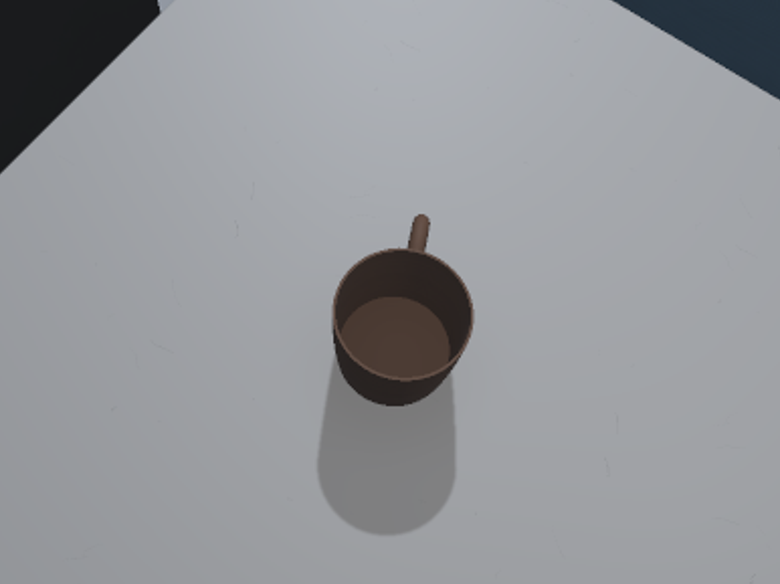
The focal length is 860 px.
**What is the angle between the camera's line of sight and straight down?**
23 deg

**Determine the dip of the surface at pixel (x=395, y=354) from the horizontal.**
0 deg

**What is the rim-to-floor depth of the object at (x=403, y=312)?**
0.059 meters

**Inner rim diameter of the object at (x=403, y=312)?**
0.072 meters

